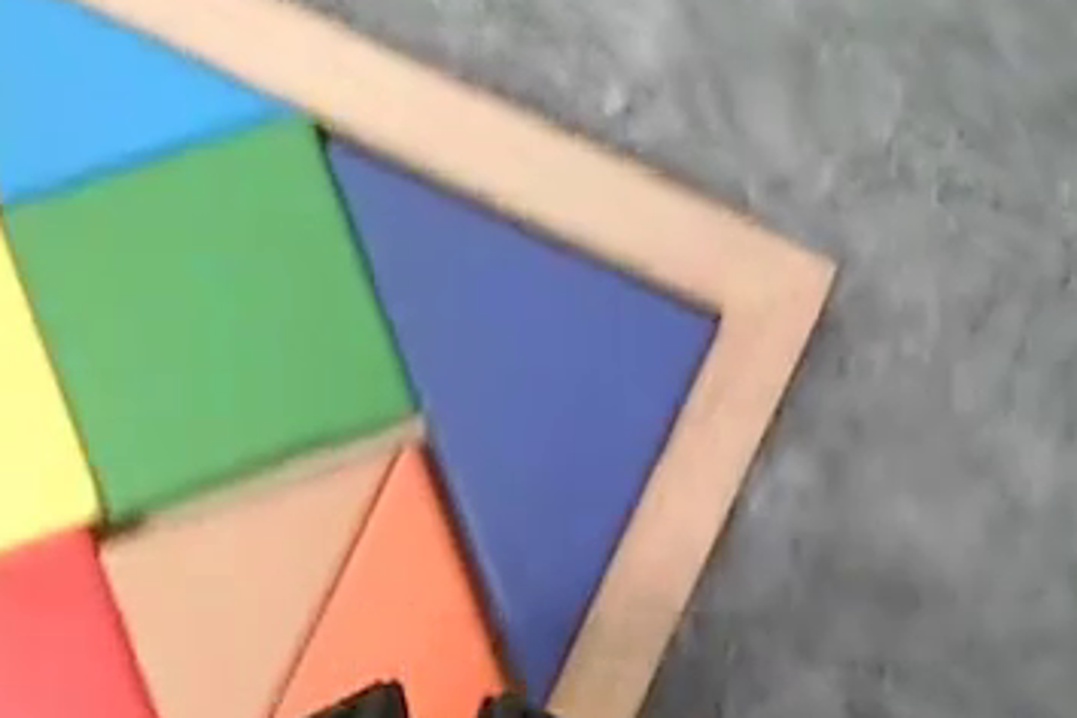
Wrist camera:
depth reading for the blue triangle at (68, 95) (millimetres)	153
grip width for the green square at (196, 284) (millimetres)	35
the green square at (196, 284) camera distance (millimetres)	152
